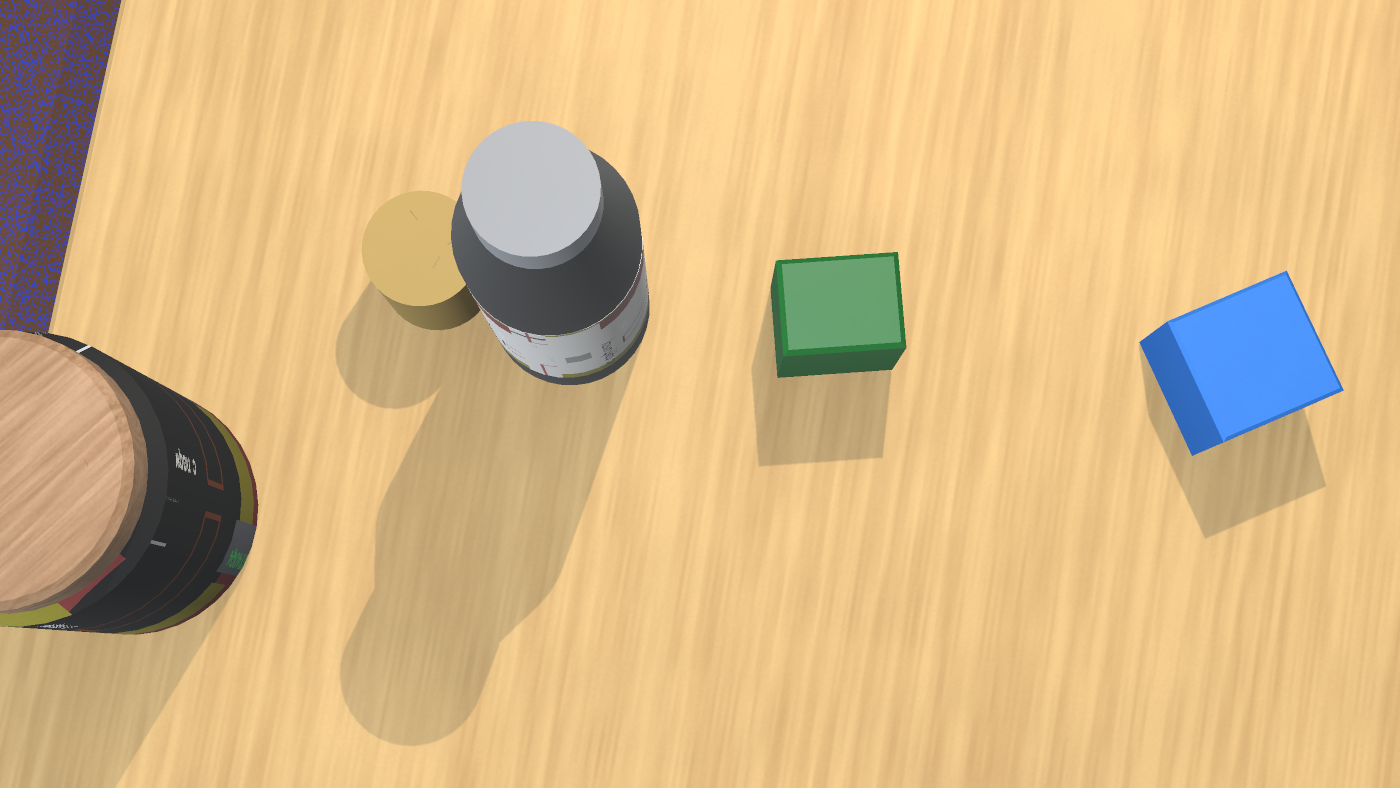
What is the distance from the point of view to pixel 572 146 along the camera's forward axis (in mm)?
423

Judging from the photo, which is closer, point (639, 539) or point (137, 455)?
point (137, 455)

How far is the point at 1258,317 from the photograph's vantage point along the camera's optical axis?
523 millimetres

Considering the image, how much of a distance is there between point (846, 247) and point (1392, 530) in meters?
0.173

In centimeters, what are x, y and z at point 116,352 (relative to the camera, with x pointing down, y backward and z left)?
(-1.2, -55.7, 16.6)

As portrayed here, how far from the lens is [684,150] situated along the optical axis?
56.6 cm

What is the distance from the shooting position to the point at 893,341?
51.7 centimetres

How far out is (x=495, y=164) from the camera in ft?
1.386

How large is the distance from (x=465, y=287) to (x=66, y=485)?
0.130 metres

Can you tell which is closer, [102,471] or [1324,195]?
[102,471]

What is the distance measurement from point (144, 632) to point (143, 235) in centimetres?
11.4

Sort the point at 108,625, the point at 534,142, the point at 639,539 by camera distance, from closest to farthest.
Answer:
the point at 534,142
the point at 108,625
the point at 639,539

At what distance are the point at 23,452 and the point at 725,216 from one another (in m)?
0.214

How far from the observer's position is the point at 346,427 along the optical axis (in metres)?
0.554

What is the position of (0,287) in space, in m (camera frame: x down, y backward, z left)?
(-0.068, -1.262, 0.450)

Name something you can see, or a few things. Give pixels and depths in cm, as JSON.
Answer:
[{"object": "block", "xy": [1240, 363], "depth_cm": 52.2}]

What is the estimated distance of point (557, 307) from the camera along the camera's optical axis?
453 millimetres

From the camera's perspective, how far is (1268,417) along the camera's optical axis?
520 millimetres
